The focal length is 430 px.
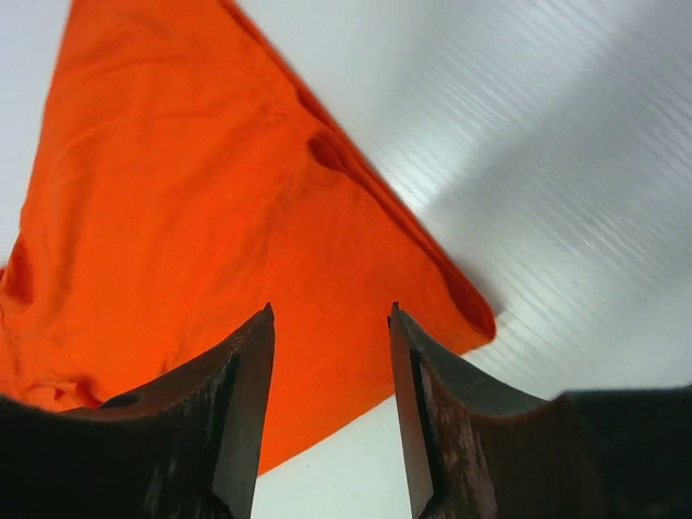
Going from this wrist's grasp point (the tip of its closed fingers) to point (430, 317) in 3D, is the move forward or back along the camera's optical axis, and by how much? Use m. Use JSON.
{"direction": "forward", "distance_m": 0.062}

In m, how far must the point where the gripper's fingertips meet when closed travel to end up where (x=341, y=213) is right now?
0.08

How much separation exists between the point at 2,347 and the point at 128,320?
268 millimetres

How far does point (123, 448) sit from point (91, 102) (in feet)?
0.95

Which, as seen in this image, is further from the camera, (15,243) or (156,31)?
(15,243)

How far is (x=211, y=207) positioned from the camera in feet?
0.84

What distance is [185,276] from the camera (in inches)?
11.55

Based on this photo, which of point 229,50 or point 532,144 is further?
point 229,50

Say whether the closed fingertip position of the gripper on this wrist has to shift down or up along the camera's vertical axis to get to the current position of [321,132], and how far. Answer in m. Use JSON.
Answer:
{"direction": "up", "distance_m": 0.082}

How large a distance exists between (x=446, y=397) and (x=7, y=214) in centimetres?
45.4

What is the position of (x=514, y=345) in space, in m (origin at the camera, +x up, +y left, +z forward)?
(-0.040, -0.079, 0.201)

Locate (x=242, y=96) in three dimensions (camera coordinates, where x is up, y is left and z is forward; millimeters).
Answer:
(85, 55, 218)

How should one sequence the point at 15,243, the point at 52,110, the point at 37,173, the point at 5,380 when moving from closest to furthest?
the point at 52,110 < the point at 37,173 < the point at 15,243 < the point at 5,380

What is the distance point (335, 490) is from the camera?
306 mm

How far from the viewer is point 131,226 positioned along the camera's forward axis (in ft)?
0.98

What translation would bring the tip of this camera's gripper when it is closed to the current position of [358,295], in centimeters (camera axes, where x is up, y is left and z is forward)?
(0.1, -1.1, 8.0)

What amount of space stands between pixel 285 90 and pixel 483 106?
0.310 feet

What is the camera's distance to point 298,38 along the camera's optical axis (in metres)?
0.19

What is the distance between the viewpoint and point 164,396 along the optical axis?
0.08m

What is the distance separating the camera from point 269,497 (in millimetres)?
352

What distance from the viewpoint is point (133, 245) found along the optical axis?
1.011ft

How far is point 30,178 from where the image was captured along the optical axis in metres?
0.34

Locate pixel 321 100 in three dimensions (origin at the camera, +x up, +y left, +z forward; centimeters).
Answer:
(7.7, 1.3, 20.1)

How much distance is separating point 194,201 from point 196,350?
120 mm

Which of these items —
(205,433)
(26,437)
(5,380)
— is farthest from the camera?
(5,380)

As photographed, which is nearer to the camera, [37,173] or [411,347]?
[411,347]

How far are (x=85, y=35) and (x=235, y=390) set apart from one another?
0.867 ft
